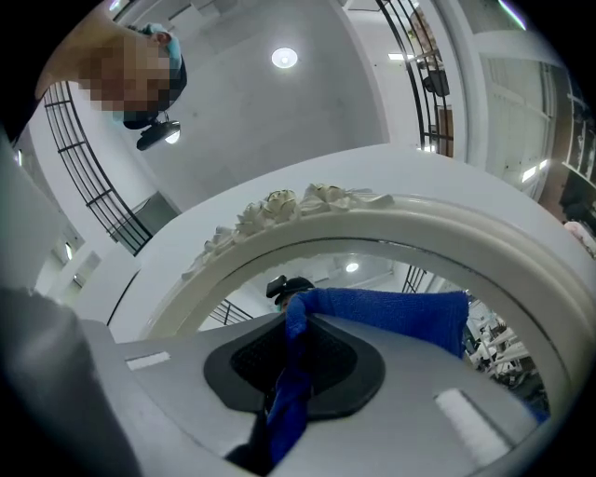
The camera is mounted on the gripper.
- Let me know whether the point at x=256, y=228 is farther from the camera than 5 inches. Return a boolean.
- True
- Farther one, the point at x=268, y=246 or the point at x=411, y=261? Tell me briefly.
- Probably the point at x=268, y=246.
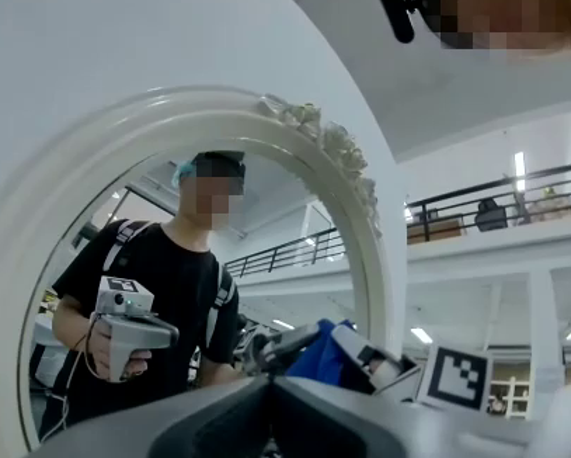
- Let me know whether the point at x=114, y=110 is farther from the camera than 2 inches. Return a boolean.
- True
- Farther one, the point at x=401, y=371 or the point at x=362, y=271? Tell me briefly.
- Probably the point at x=362, y=271.
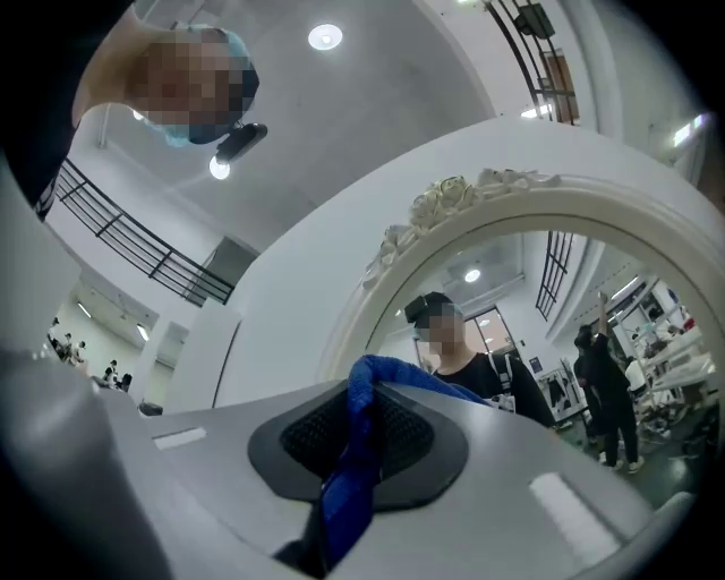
- Let me know whether the point at x=496, y=204 is farther from the camera than 16 inches. Return a boolean.
- False
- Farther one, the point at x=380, y=399 or the point at x=479, y=209? Tell me briefly.
- Probably the point at x=479, y=209.
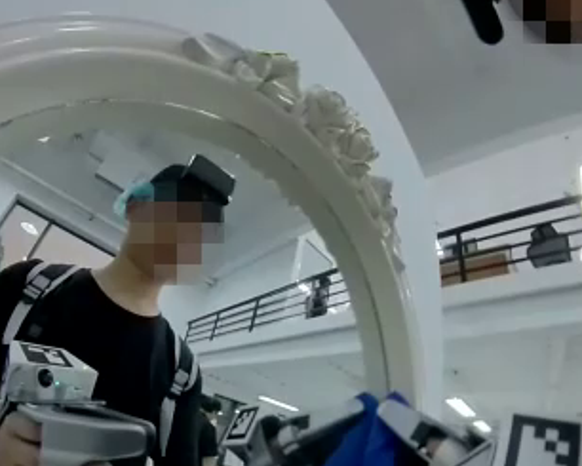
- Let me know whether the point at x=529, y=326 is farther from the camera than 40 inches. Return a boolean.
- True
- Farther one, the point at x=478, y=175 or the point at x=232, y=147? Tell me briefly.
- Probably the point at x=478, y=175.
